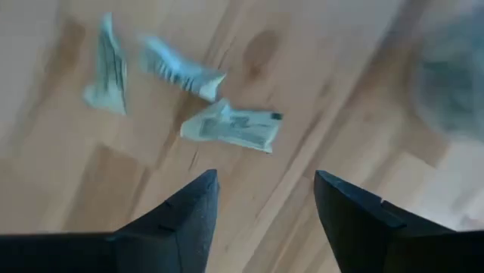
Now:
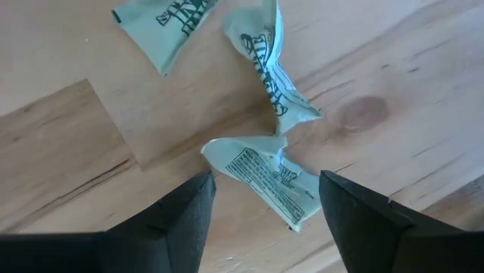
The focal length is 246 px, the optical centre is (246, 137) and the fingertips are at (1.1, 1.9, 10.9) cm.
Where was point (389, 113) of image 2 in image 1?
[277, 40]
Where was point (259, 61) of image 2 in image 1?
[164, 74]
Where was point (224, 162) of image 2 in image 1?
[197, 133]
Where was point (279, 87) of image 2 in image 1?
[189, 75]
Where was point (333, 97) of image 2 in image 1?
[232, 53]
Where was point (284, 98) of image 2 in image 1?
[196, 80]
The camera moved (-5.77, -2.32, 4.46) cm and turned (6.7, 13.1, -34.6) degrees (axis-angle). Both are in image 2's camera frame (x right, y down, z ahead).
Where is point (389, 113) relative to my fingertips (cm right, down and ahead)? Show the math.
Same point in image 1: (277, 40)
Lens distortion: small
Without the rotation = (277, 40) rotated by (-6.7, -13.1, 34.6) degrees = (262, 89)
Disparity in x = 262 - 389 = -127 px
Pixels from centre = 262 - 246 = 16 px
Depth = (focal length · move right - pixels from centre · move ahead) / disparity = (246 · (-5.77) - 16 · 4.46) / (-127) = (-1419.42 - 71.36) / (-127) = -1490.78 / (-127) = 11.7 cm
Right of the camera = (x - centre x) · depth / focal length = (389 - 246) · 11.7 / 246 = 6.8 cm
Down from the camera = (y - centre y) · depth / focal length = (113 - 137) · 11.7 / 246 = -1.1 cm
Offset = (right, down, depth) - fingertips = (6.8, -1.1, 11.7) - (1.1, 1.9, 10.9) = (5.7, -3.0, 0.8) cm
If I closed now, would that point be between the fingertips? no
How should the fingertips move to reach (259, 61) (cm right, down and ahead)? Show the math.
Same point in image 1: (164, 74)
Lens distortion: small
Without the rotation = (164, 74) rotated by (-6.7, -13.1, 34.6) degrees = (150, 44)
Disparity in x = 150 - 259 = -109 px
Pixels from centre = 150 - 246 = -96 px
Depth = (focal length · move right - pixels from centre · move ahead) / disparity = (246 · (-5.77) - (-96) · 4.46) / (-109) = (-1419.42 - (-428.16)) / (-109) = -991.26 / (-109) = 9.1 cm
Right of the camera = (x - centre x) · depth / focal length = (259 - 246) · 9.1 / 246 = 0.5 cm
Down from the camera = (y - centre y) · depth / focal length = (61 - 137) · 9.1 / 246 = -2.8 cm
Offset = (right, down, depth) - fingertips = (0.5, -2.8, 9.1) - (1.1, 1.9, 10.9) = (-0.6, -4.7, -1.8) cm
If I closed now, would that point be between the fingertips? no
